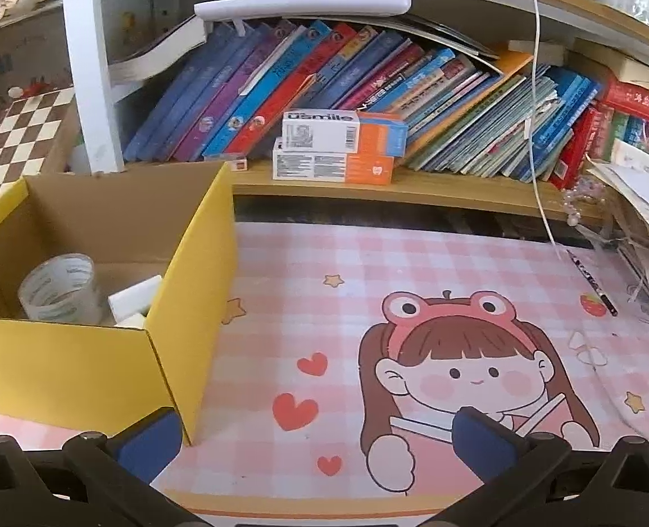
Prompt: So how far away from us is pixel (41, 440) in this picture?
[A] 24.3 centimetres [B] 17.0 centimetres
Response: A

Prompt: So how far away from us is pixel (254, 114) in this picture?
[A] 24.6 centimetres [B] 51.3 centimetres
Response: B

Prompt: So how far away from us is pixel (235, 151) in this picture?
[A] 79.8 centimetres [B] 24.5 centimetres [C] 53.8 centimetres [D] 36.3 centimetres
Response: C

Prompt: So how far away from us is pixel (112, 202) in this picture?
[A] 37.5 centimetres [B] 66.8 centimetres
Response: A

